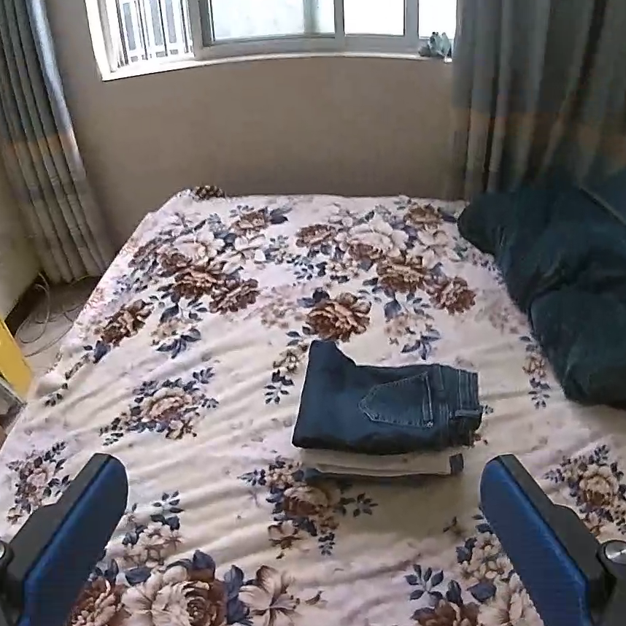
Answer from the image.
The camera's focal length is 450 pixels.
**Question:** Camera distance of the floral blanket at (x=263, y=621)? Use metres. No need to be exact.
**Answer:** 0.57 m.

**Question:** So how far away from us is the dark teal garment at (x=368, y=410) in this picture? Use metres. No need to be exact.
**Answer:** 0.72 m.

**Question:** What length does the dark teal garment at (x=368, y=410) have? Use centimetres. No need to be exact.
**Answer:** 29 cm.

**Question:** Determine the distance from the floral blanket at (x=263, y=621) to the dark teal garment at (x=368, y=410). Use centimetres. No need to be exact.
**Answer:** 38 cm.

